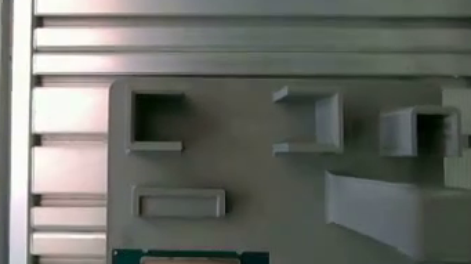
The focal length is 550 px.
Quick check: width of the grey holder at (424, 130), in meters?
0.05
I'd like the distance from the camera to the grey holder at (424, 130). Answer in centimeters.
34
